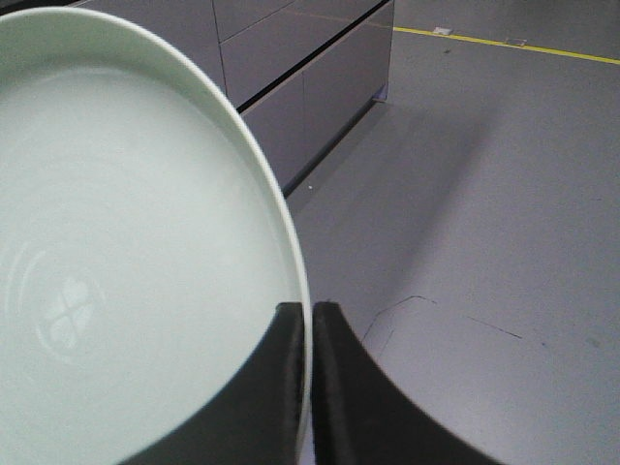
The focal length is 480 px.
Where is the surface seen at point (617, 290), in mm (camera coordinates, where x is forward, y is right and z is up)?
(1426, 911, -215)

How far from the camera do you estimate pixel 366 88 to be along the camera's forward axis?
6.901 feet

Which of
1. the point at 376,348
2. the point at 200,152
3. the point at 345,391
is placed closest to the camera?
the point at 345,391

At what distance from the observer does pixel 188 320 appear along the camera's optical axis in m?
0.154

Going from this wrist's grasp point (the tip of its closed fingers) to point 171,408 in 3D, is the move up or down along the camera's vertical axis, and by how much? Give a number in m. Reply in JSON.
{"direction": "down", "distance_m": 0.029}

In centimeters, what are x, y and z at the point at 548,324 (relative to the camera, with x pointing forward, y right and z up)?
(134.1, 66.6, -29.7)

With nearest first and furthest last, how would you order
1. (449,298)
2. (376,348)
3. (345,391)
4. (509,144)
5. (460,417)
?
(345,391)
(460,417)
(376,348)
(449,298)
(509,144)

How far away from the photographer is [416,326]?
1.345 meters

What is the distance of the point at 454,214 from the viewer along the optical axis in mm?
1707

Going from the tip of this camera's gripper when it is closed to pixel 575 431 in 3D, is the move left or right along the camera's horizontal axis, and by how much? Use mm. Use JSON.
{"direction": "right", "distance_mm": 614}

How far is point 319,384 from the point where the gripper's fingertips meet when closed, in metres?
0.030

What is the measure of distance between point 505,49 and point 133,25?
10.129ft

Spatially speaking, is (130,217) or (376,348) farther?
(376,348)

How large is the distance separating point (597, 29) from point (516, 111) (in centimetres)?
132.9

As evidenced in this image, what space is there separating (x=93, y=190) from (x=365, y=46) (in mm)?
1933

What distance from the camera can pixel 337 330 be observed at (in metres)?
0.100

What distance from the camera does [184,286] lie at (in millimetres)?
156

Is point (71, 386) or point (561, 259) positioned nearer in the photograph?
point (71, 386)

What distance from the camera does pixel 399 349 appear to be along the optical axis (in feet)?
4.232

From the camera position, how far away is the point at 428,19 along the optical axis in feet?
10.721

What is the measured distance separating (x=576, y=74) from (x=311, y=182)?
5.498ft

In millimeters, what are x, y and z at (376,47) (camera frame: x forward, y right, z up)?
(2055, 287, 726)

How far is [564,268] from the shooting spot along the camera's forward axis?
149.6 cm

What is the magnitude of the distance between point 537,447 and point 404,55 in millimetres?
2259

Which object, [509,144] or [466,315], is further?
[509,144]

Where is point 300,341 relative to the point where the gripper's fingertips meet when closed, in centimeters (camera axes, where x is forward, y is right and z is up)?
(-2.6, -0.2, 0.5)

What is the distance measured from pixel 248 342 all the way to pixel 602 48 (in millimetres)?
3318
